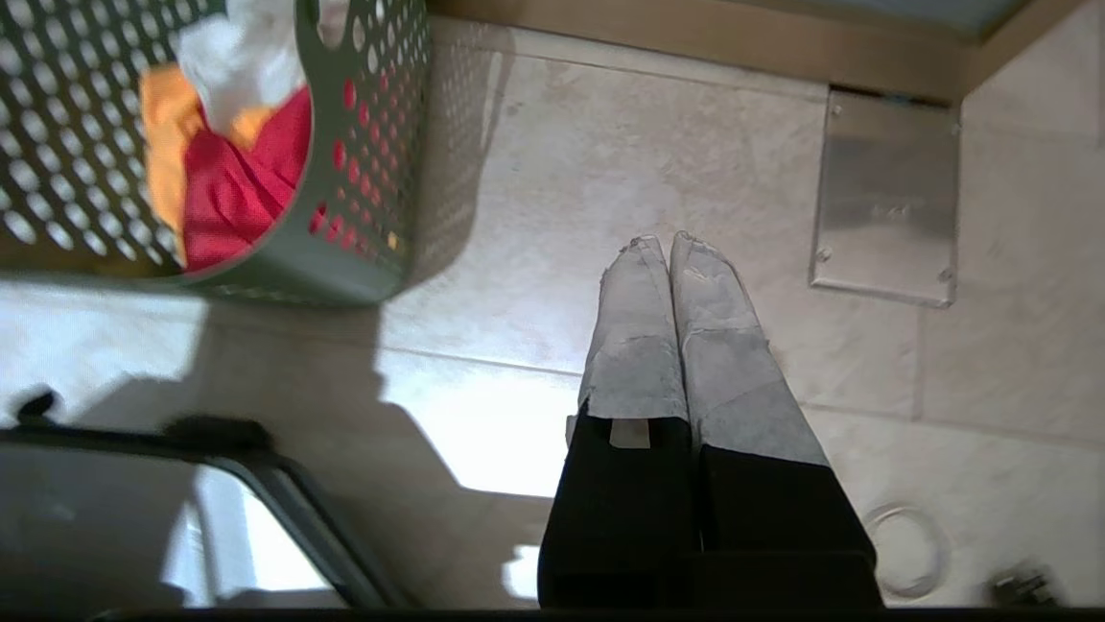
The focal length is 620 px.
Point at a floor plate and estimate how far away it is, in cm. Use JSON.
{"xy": [887, 200], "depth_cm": 69.7}
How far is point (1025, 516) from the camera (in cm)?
65.4
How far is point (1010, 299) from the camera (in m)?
0.709
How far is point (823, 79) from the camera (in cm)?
70.7
